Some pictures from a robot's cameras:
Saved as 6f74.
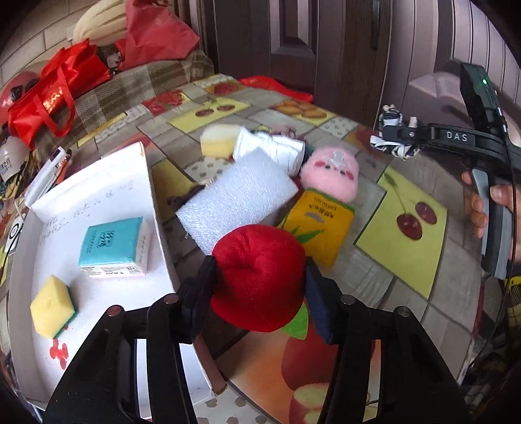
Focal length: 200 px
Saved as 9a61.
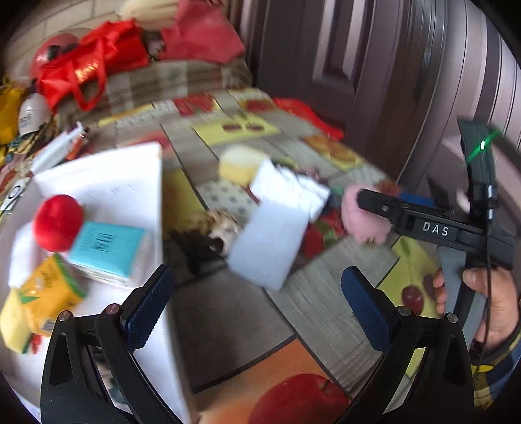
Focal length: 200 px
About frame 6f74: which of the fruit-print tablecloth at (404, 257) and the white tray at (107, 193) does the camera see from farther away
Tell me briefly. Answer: The white tray is further away.
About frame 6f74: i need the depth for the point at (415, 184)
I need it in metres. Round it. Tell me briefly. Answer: Around 0.23 metres.
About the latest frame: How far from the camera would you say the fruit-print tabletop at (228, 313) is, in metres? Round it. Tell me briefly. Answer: Maybe 0.14 metres.
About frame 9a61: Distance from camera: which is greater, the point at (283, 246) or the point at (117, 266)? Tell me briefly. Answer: The point at (283, 246) is further.
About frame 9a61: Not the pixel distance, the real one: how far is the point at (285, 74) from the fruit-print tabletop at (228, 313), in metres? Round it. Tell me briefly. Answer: Looks like 0.89 metres.
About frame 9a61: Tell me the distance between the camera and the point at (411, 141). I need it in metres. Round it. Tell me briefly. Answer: The point at (411, 141) sits about 0.36 metres away.
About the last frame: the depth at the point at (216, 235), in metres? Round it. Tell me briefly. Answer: It's roughly 0.17 metres from the lens.
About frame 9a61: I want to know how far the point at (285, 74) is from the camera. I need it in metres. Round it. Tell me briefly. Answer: Approximately 0.71 metres.
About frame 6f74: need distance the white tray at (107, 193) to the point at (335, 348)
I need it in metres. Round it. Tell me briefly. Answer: My estimate is 0.32 metres.
